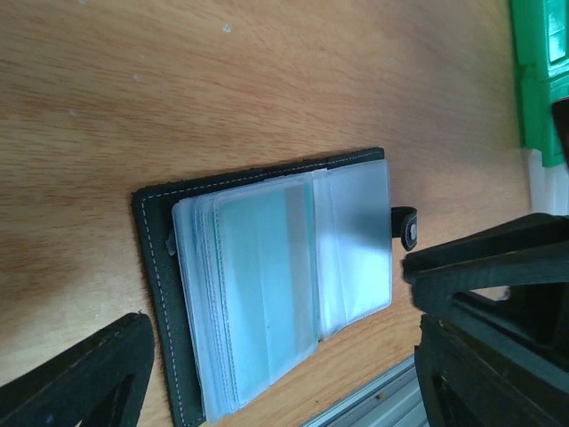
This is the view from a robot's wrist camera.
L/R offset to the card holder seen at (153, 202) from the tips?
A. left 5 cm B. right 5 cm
A. left 5 cm

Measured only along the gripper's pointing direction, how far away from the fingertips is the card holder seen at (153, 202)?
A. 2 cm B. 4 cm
B. 4 cm

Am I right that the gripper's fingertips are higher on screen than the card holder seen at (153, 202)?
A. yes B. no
B. no

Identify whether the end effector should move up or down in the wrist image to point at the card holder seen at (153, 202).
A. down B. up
B. up

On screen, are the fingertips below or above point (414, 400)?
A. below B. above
B. above

